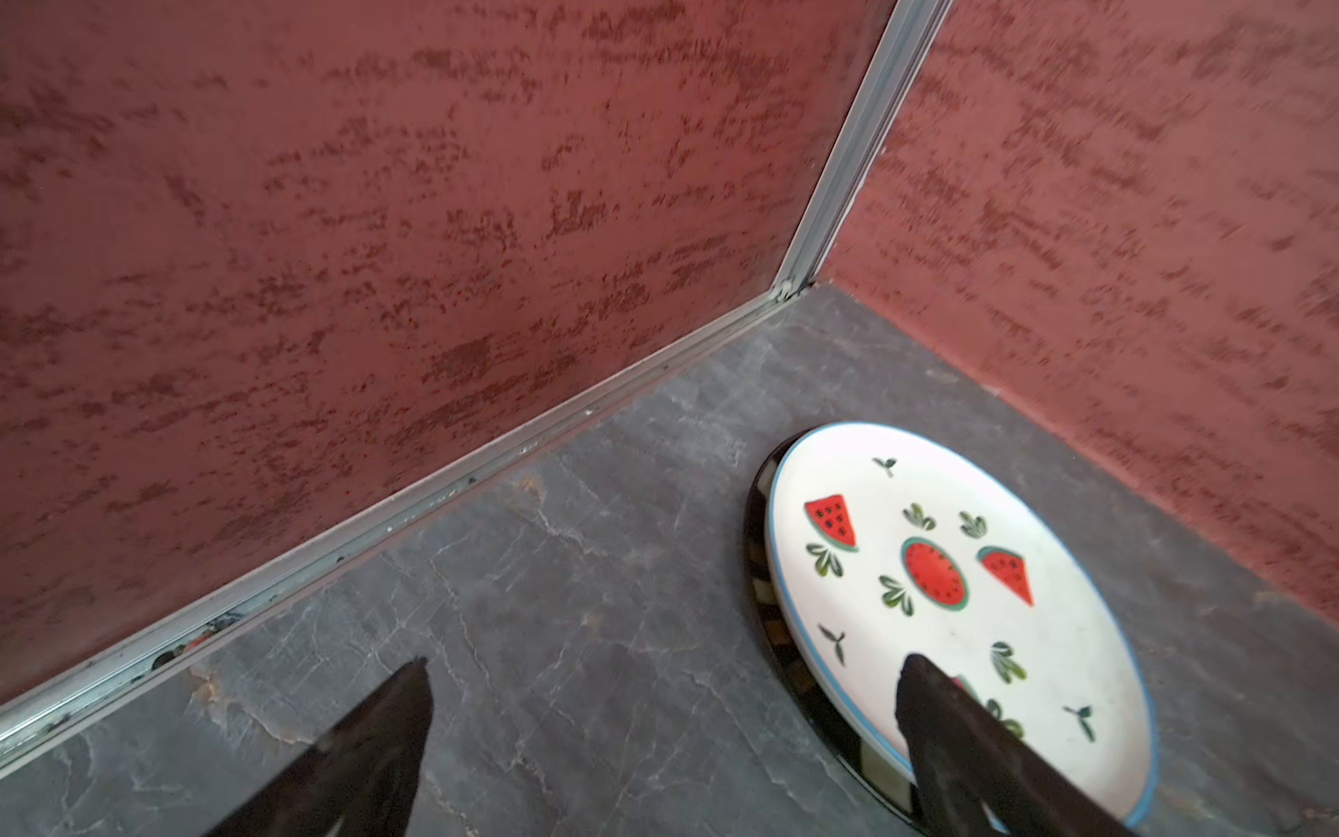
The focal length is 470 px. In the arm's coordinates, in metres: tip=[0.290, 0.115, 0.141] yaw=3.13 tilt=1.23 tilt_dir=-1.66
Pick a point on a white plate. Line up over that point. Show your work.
White plate: at (1043, 660)
Going straight down, the gripper lands at: (582, 793)
Gap right in the image ≈ 0.234 m
Gap up in the image ≈ 0.054 m
Image right, in the arm's axes = (cos(yaw), sin(yaw)) = (cos(3.13), sin(3.13)) = (-1.000, 0.012)
Image up, in the arm's axes = (-sin(yaw), cos(yaw)) = (-0.012, -1.000)
Move = gap right × image right + gap up × image up = 0.234 × (-1.000, 0.012) + 0.054 × (-0.012, -1.000) = (-0.235, -0.051) m
New position = tip + move = (0.290, 0.115) + (-0.235, -0.051) = (0.055, 0.064) m
Distance to move = √((-0.235)² + (-0.051)²) = 0.240 m
Lined up already (within 0.02 m)? 0.240 ≥ 0.02, so no
